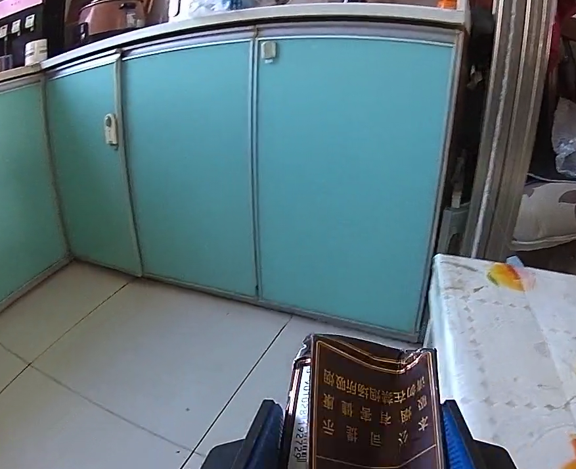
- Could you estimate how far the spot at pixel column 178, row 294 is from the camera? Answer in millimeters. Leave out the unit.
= 1183
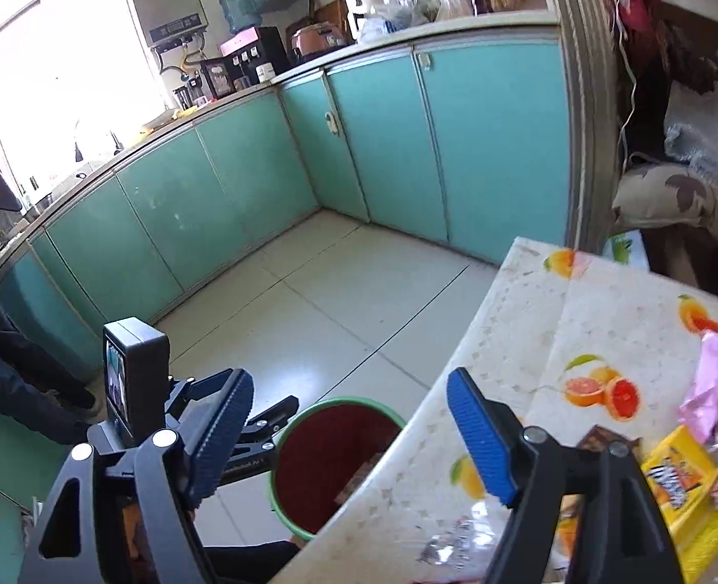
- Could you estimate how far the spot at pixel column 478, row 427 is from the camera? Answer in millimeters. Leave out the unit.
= 86
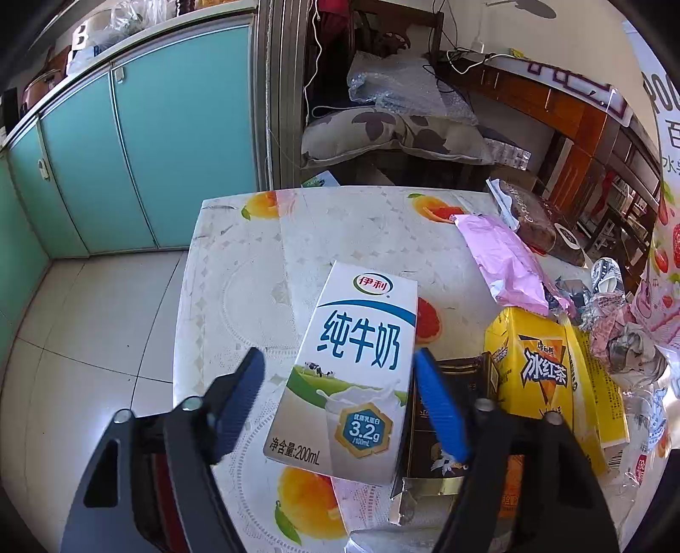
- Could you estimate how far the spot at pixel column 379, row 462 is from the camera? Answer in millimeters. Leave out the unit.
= 83
